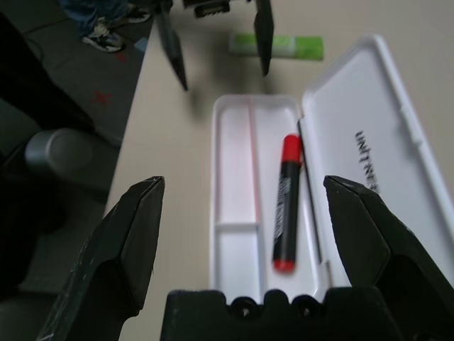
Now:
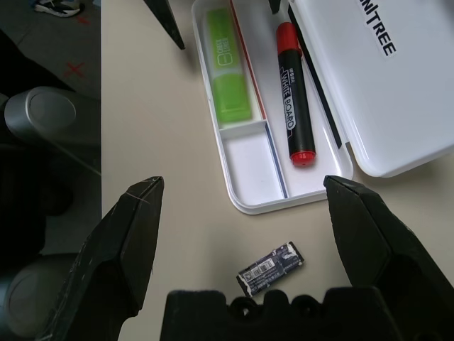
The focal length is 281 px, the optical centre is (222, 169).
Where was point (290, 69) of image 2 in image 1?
[288, 179]
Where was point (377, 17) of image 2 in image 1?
[367, 158]
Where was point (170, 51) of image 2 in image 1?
[188, 135]
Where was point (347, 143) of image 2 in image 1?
[327, 260]
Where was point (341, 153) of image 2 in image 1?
[321, 268]
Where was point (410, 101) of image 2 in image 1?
hidden
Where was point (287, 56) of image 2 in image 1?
[288, 166]
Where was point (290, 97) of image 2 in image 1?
[282, 206]
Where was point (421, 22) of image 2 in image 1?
[400, 180]
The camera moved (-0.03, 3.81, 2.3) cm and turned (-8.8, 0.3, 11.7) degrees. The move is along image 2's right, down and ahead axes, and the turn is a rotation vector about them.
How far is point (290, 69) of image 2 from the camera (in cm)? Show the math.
Match in image 1: (288, 179)
Lens distortion: small
Without the rotation = (288, 179) rotated by (8.8, -0.3, -11.7) degrees = (283, 122)
Disparity in y = 122 - 69 = 53 px
Pixels from centre = 122 - 169 = -47 px
Depth = (focal length * move down - pixels from centre * move ahead) / disparity = (281 * 3.81 - (-47) * 2.3) / 53 = (1070.61 - (-108.1)) / 53 = 1178.71 / 53 = 22.2 cm
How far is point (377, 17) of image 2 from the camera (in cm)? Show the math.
Match in image 1: (367, 158)
Lens distortion: small
Without the rotation = (367, 158) rotated by (8.8, -0.3, -11.7) degrees = (359, 85)
Disparity in y = 85 - 17 = 68 px
Pixels from centre = 85 - 169 = -84 px
Depth = (focal length * move down - pixels from centre * move ahead) / disparity = (281 * 3.81 - (-84) * 2.3) / 68 = (1070.61 - (-193.2)) / 68 = 1263.81 / 68 = 18.6 cm
